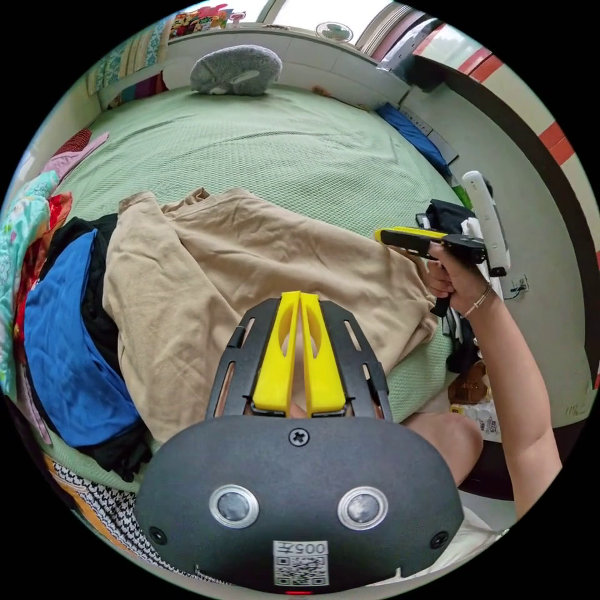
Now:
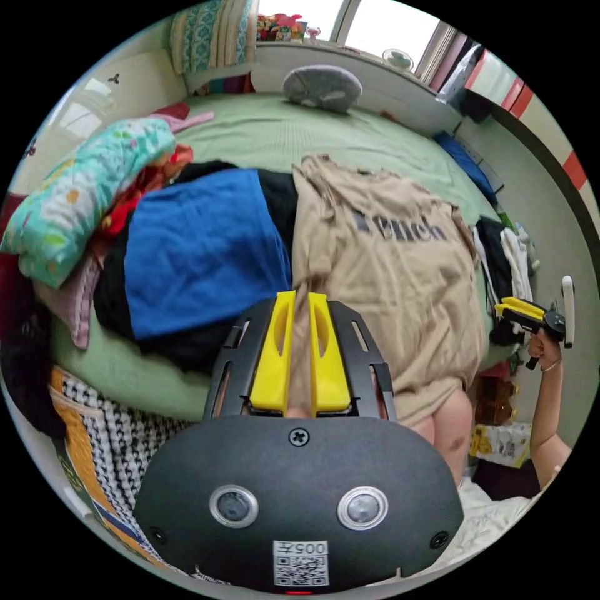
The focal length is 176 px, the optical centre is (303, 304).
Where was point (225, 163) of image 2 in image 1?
[77, 225]
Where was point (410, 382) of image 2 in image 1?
hidden
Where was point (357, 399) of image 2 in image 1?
on the gripper
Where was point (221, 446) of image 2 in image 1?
on the gripper
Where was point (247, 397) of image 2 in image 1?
on the gripper
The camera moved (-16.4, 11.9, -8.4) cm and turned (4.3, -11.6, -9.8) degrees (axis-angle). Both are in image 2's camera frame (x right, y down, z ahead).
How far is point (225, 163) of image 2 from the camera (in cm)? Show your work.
Match in image 1: (77, 225)
Lens distortion: too large to triangulate
Depth ≈ 28.4 cm
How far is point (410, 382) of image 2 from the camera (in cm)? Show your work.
Match in image 1: hidden, so can't triangulate
Depth ≈ 27.1 cm
